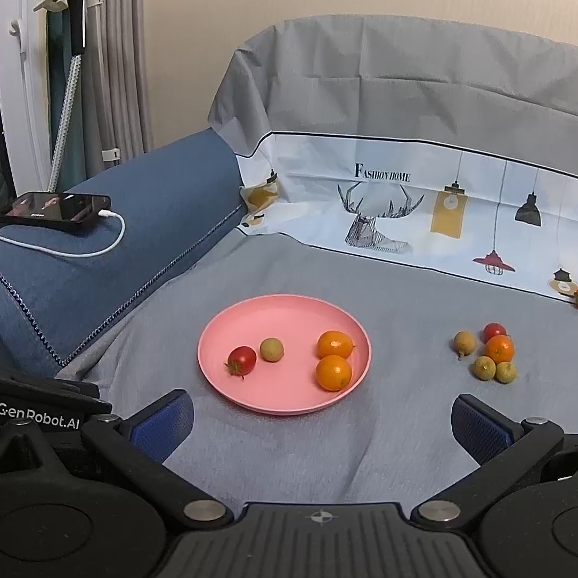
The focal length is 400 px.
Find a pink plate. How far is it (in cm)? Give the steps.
Pixel: (273, 392)
Edges: (197, 355), (372, 355)
Size in the image = 372 - 197 = 175 px
True size ≈ 19.6 cm
Depth = focal length × true size / size in the image = 400 × 19.6 / 175 = 44.8 cm
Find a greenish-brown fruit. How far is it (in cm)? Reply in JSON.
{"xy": [272, 349], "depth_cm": 44.5}
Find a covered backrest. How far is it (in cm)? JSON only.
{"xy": [487, 121], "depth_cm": 65.5}
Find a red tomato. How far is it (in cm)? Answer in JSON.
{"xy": [242, 359], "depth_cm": 42.4}
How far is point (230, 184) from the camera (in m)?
0.701
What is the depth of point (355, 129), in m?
0.734
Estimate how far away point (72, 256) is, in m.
0.368
